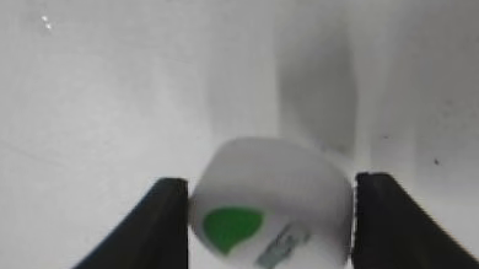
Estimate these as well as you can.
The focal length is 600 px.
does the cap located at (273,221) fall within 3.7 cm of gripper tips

yes

